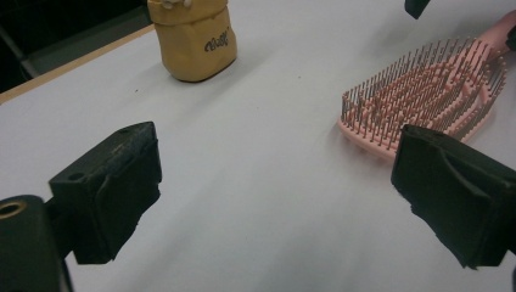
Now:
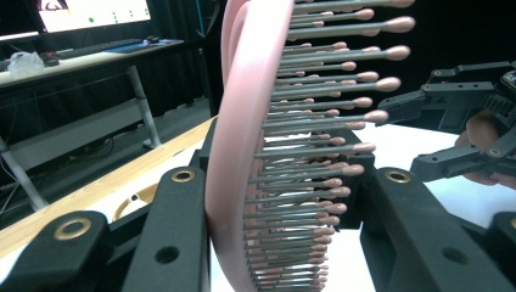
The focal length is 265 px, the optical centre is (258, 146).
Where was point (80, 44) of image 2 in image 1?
out of view
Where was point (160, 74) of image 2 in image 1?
out of view
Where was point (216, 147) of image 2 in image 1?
moved
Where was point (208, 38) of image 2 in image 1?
out of view
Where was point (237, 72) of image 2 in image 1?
moved
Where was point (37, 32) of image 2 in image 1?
out of view
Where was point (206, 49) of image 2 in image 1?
out of view
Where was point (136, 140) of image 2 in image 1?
hidden
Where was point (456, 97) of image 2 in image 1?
out of view
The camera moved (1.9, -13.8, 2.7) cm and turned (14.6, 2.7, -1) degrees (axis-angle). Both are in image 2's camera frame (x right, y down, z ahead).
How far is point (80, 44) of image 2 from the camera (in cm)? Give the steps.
In image 1: out of view, so can't triangulate
Estimated depth ≈ 149.4 cm
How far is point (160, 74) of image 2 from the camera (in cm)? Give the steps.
In image 1: out of view, so can't triangulate
Estimated depth ≈ 226.5 cm
